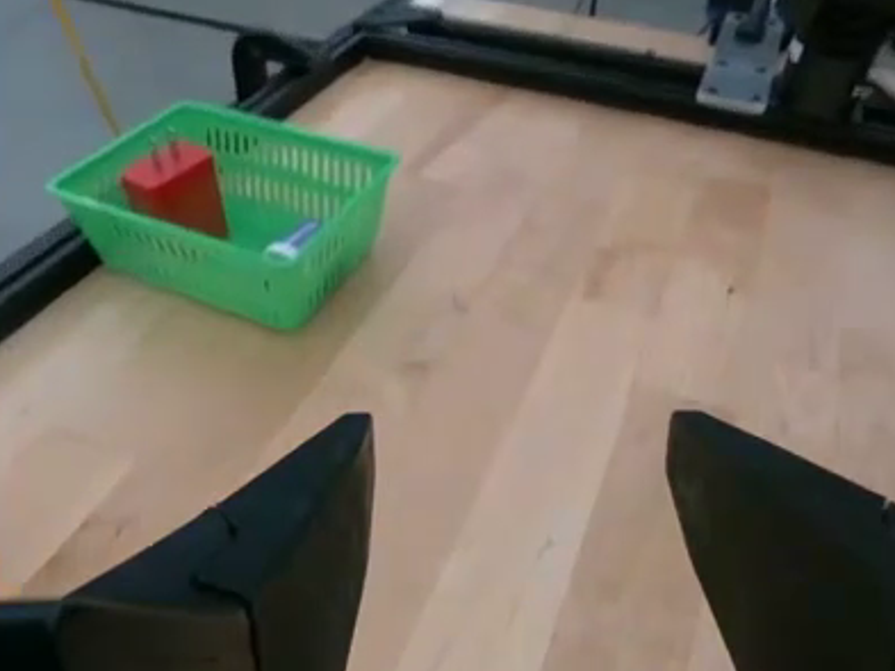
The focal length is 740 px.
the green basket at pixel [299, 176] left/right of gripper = Left
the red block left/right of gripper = Left
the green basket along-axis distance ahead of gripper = 13.5 inches
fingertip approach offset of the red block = 11.5 inches
